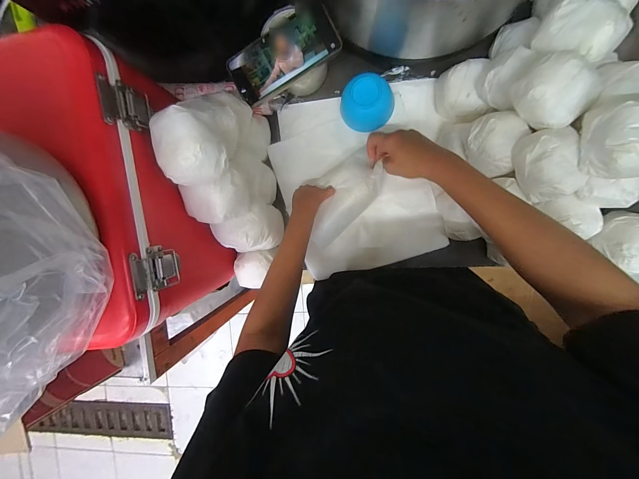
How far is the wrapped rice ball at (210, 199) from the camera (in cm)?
37.9
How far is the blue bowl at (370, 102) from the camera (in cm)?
46.3
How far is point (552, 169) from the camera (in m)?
0.322
